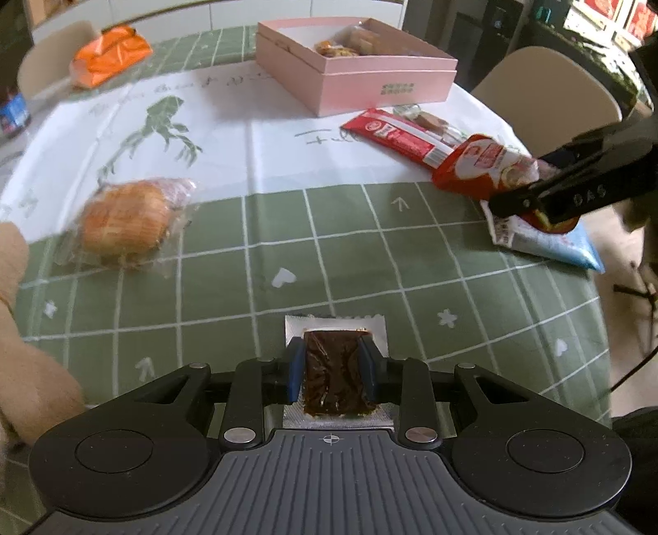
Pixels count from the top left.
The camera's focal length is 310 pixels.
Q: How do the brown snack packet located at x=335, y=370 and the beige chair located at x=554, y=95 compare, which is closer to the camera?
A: the brown snack packet
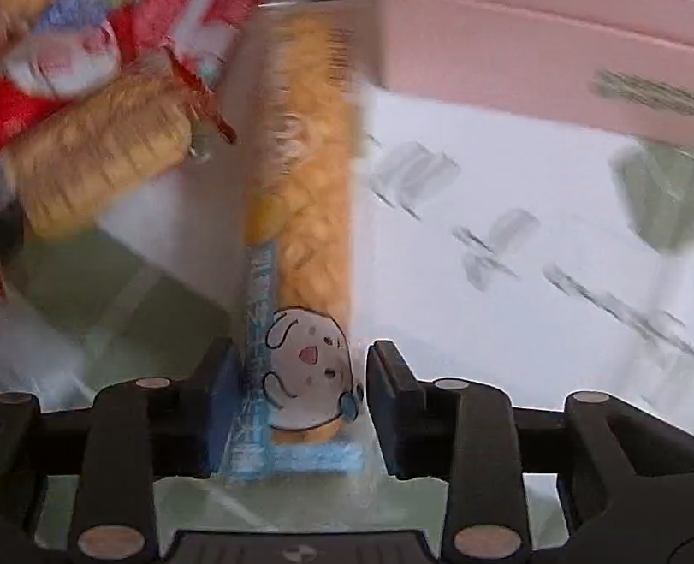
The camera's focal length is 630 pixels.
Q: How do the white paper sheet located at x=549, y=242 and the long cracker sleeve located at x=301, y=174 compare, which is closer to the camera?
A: the long cracker sleeve
